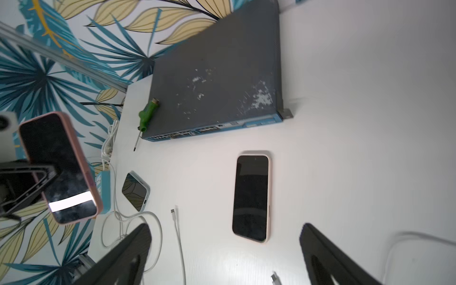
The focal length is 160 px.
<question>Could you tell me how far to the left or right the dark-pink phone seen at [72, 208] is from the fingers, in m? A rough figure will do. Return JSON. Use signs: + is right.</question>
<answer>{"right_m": -0.20}</answer>
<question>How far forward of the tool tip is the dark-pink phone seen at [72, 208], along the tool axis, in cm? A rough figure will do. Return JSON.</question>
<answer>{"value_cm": 9}</answer>
